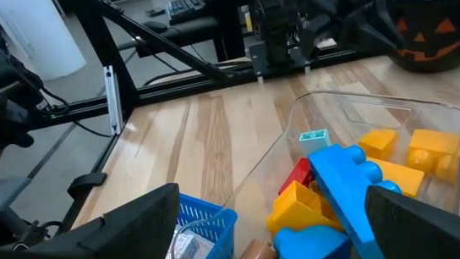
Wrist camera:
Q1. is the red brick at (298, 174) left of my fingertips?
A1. Nope.

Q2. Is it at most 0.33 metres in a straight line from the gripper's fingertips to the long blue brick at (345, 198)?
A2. Yep.

